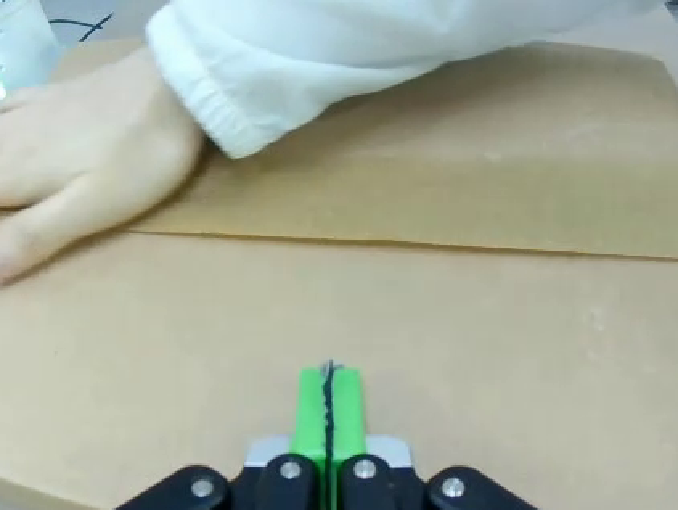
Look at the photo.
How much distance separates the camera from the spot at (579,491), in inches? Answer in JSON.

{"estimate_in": 5.7}

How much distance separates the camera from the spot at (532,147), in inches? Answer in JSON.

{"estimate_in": 9.2}

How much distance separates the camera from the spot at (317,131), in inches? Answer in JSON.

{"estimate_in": 9.7}

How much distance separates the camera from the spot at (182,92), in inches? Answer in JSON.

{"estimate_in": 7.7}

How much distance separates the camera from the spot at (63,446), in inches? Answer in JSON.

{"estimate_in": 6.3}

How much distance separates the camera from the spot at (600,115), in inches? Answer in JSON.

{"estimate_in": 9.7}

